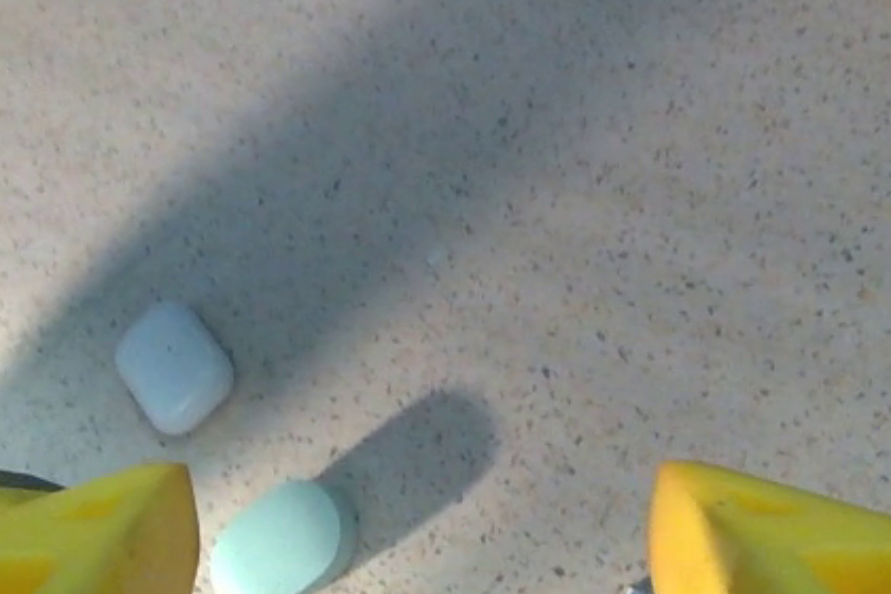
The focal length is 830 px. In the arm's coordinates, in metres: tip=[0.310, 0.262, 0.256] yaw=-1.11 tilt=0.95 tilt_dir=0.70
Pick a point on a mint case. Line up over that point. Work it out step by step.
Mint case: pixel (274, 546)
Where the gripper would land: (630, 566)
Offset right in the picture ~ -0.131 m
Offset up in the picture ~ 0.008 m
Picture right, in the arm's axes = (cos(yaw), sin(yaw)) = (cos(-1.11), sin(-1.11)) = (0.445, -0.896)
Picture up, in the arm's axes = (-sin(yaw), cos(yaw)) = (0.896, 0.445)
Move = offset right * picture right + offset up * picture up = -0.131 * (0.445, -0.896) + 0.008 * (0.896, 0.445) = (-0.051, 0.121) m
Target = tip + move = (0.310, 0.262) + (-0.051, 0.121) = (0.259, 0.383) m
Distance to move = sqrt((-0.051)**2 + 0.121**2) = 0.131 m
Lined up before moving (within 0.02 m)? 0.131 >= 0.02, so no
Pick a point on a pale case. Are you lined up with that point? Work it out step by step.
Pale case: pixel (175, 363)
Where the gripper would land: (630, 566)
Offset right in the picture ~ -0.189 m
Offset up in the picture ~ 0.086 m
Picture right, in the arm's axes = (cos(yaw), sin(yaw)) = (cos(-1.11), sin(-1.11)) = (0.445, -0.896)
Picture up, in the arm's axes = (-sin(yaw), cos(yaw)) = (0.896, 0.445)
Move = offset right * picture right + offset up * picture up = -0.189 * (0.445, -0.896) + 0.086 * (0.896, 0.445) = (-0.007, 0.208) m
Target = tip + move = (0.310, 0.262) + (-0.007, 0.208) = (0.303, 0.470) m
Distance to move = sqrt((-0.007)**2 + 0.208**2) = 0.208 m
Lined up (within 0.02 m)? 0.208 >= 0.02, so no
